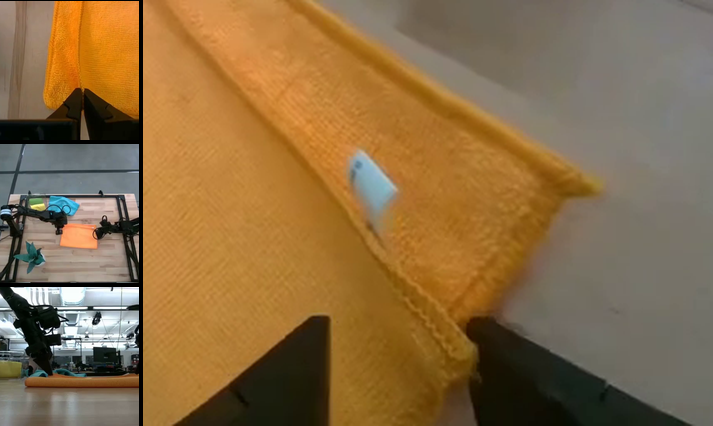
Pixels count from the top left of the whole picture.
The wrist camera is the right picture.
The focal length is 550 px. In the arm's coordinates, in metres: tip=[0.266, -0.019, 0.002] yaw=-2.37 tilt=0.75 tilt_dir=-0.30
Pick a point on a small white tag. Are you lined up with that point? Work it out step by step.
Small white tag: at (370, 188)
Going straight down, the gripper lands at: (421, 341)
Error right in the picture ≈ -0.011 m
Error up in the picture ≈ 0.036 m
Picture right, in the arm's axes = (cos(yaw), sin(yaw)) = (cos(-2.37), sin(-2.37)) = (-0.717, -0.697)
Picture up, in the arm's axes = (-sin(yaw), cos(yaw)) = (0.697, -0.717)
Move = error right × picture right + error up × picture up = -0.011 × (-0.717, -0.697) + 0.036 × (0.697, -0.717) = (0.033, -0.018) m
Goal = tip + move = (0.266, -0.019) + (0.033, -0.018) = (0.299, -0.037) m
Distance to move = √(0.033² + (-0.018)²) = 0.038 m
Lined up (within 0.02 m)? 0.038 ≥ 0.02, so no
